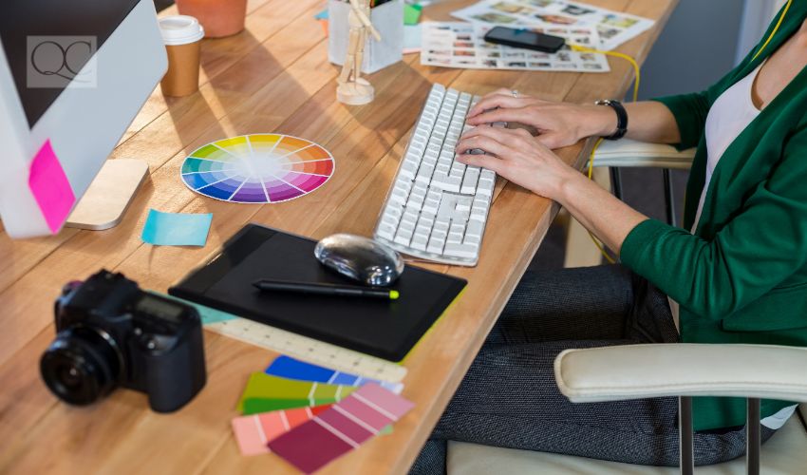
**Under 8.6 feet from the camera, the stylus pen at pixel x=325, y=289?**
Yes.

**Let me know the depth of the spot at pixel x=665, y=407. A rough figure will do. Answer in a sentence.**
The spot at pixel x=665, y=407 lies at roughly 6 feet from the camera.

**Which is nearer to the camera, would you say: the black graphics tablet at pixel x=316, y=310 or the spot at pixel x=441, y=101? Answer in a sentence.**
The black graphics tablet at pixel x=316, y=310 and the spot at pixel x=441, y=101 differ in depth, and the closer of them is the black graphics tablet at pixel x=316, y=310.

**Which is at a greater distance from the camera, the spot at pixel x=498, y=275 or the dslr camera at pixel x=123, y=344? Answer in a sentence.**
Seen from the camera, of the spot at pixel x=498, y=275 and the dslr camera at pixel x=123, y=344 the further one is the spot at pixel x=498, y=275.

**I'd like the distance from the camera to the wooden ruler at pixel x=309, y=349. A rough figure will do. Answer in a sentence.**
Measured from the camera, the wooden ruler at pixel x=309, y=349 is 5 feet away.

